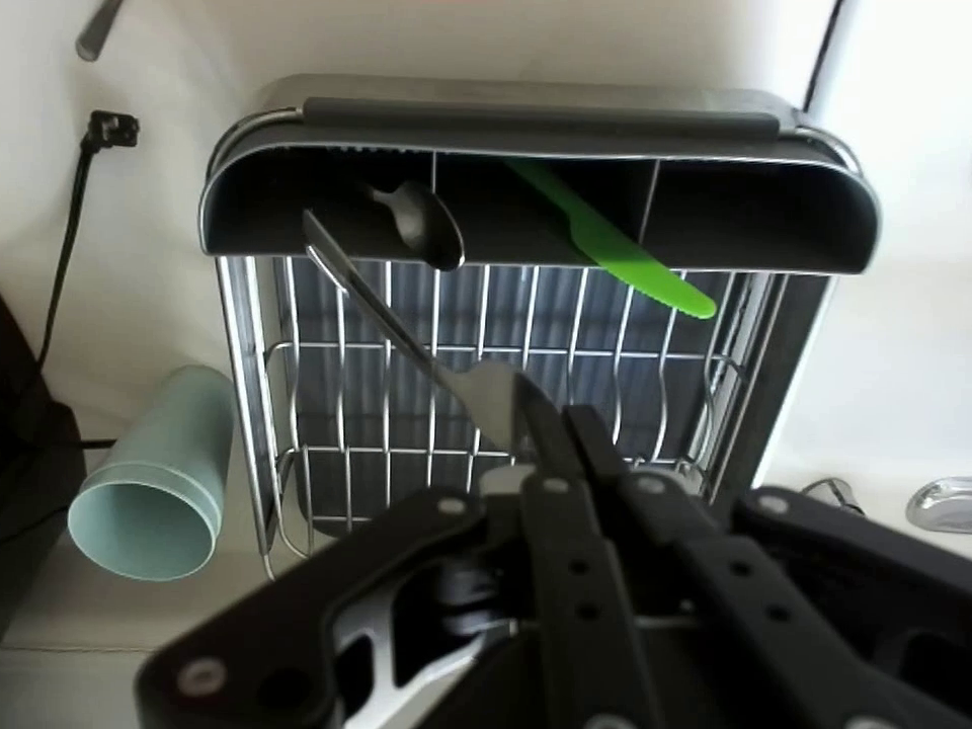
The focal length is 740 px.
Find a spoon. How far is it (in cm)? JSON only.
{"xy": [428, 225], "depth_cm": 32.8}
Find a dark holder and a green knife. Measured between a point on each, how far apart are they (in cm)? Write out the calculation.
Dark holder: at (533, 126), depth ≈ 32.3 cm
Green knife: at (626, 258), depth ≈ 33.7 cm
Difference across the image ≈ 7.1 cm
Depth difference = 33.7 − 32.3 = 1.4 cm
Distance = √(difference across the image² + depth difference²) = √(7.1² + 1.4²) = 7.2 cm
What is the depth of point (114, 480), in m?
0.436
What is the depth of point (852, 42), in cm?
42.2
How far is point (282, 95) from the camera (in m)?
0.370
